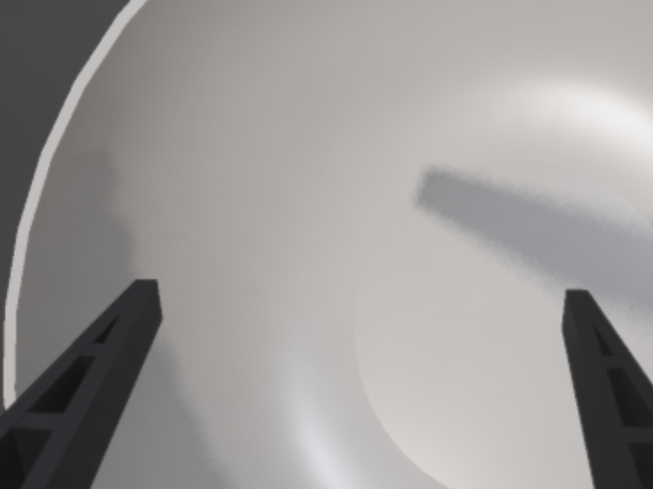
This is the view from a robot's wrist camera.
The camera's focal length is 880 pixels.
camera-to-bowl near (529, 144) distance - 20.0 centimeters
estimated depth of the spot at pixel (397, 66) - 20.5 centimeters
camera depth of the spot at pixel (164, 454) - 21.0 centimeters
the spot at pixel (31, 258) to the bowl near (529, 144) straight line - 11.3 centimeters
